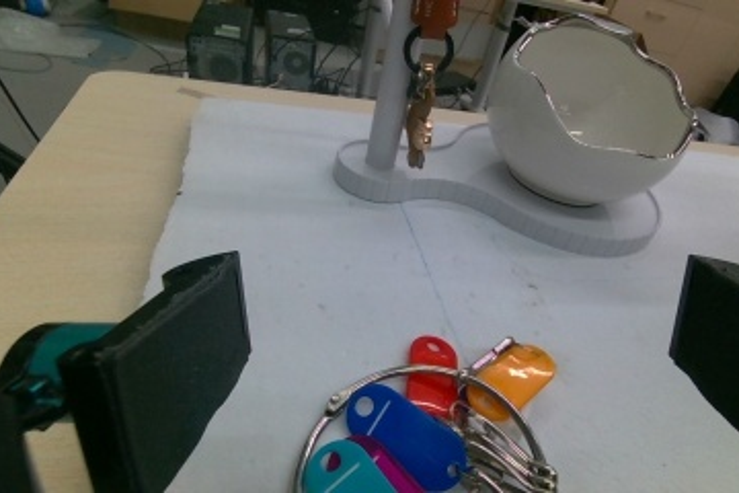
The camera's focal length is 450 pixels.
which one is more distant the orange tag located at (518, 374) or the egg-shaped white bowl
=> the egg-shaped white bowl
